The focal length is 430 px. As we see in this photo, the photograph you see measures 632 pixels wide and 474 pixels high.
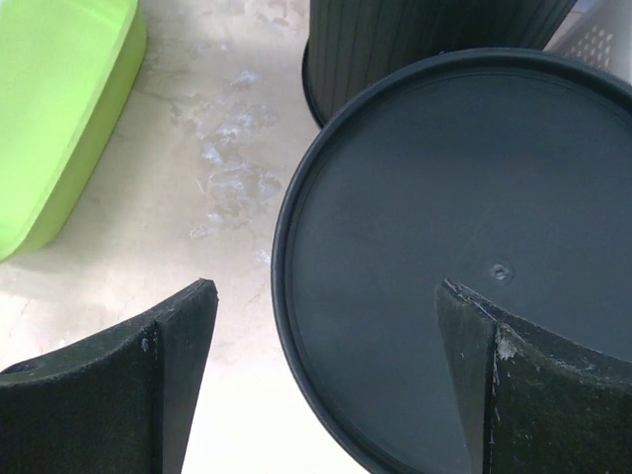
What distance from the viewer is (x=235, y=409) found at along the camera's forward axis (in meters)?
0.455

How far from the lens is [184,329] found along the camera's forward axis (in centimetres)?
11.7

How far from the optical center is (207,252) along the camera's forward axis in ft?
1.568

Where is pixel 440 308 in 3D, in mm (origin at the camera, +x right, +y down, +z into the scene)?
(43, 25, 146)

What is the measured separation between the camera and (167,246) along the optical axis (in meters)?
0.481

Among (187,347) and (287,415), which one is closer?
(187,347)

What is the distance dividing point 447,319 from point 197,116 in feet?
1.437

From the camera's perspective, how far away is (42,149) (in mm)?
496

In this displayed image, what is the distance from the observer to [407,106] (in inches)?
9.07

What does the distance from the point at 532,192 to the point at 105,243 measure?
1.444ft

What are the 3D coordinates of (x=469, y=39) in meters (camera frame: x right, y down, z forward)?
(0.092, -0.118, 0.253)

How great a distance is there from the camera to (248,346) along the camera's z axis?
46.3 centimetres

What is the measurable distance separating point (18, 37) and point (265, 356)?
1.580 feet

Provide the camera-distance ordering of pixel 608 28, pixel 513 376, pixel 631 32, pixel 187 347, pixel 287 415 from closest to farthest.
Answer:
pixel 513 376
pixel 187 347
pixel 631 32
pixel 608 28
pixel 287 415

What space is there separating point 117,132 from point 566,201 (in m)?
0.469

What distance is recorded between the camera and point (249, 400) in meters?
0.456

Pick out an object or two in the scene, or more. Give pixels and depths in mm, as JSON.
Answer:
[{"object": "black bin", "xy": [507, 257], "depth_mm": 219}]

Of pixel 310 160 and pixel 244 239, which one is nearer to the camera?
pixel 310 160
